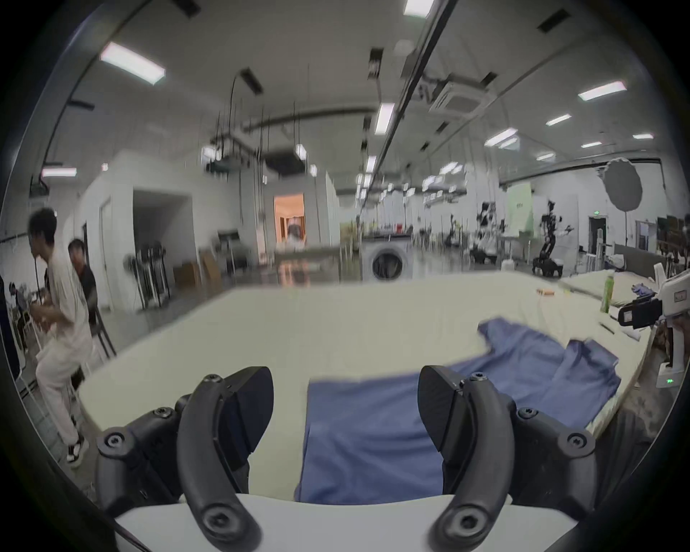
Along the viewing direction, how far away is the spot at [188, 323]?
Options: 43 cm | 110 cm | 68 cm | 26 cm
68 cm
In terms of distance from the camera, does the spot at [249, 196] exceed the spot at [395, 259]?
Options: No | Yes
Yes
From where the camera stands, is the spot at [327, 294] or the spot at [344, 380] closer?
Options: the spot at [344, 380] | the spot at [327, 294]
the spot at [344, 380]
